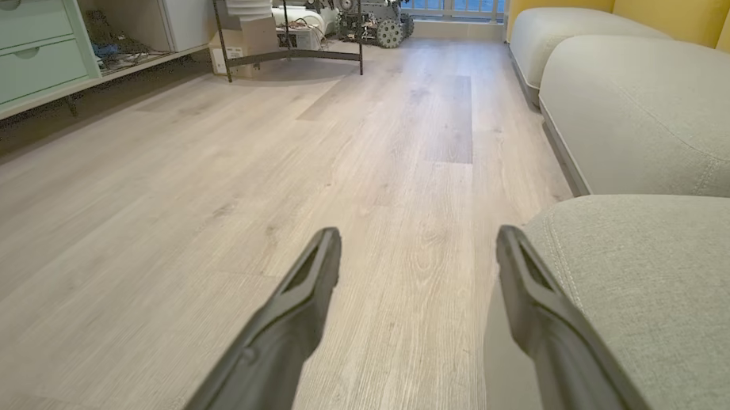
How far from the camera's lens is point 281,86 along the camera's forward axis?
2.100 metres

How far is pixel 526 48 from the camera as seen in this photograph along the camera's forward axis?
1.799m

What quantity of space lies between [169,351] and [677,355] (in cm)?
72.6

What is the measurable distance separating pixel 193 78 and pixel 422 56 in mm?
1461

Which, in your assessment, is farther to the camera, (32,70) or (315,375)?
(32,70)

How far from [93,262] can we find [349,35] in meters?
2.827

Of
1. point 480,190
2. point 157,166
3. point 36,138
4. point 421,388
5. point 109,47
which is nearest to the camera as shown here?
point 421,388

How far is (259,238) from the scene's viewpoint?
0.979m

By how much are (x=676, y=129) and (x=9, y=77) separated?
5.999 ft

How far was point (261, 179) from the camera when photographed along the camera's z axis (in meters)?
1.233

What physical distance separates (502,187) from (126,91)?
1945 mm

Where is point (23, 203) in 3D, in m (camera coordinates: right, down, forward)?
(-0.927, -0.009, 1.189)

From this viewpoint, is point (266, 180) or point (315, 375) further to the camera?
point (266, 180)

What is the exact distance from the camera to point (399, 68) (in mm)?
2433

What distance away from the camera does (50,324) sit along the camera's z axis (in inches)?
31.37

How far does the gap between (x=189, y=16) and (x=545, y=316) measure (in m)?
2.400

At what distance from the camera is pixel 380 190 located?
3.776 feet

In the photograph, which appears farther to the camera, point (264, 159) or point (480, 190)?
point (264, 159)

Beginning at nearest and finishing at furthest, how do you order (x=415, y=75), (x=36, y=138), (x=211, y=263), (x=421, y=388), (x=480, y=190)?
(x=421, y=388)
(x=211, y=263)
(x=480, y=190)
(x=36, y=138)
(x=415, y=75)

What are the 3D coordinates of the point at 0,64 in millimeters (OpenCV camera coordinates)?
(-1124, -438, 1311)

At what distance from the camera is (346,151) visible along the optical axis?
4.561ft

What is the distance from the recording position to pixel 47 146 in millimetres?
1534

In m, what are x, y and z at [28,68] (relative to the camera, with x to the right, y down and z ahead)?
(-1.104, -0.453, 1.395)
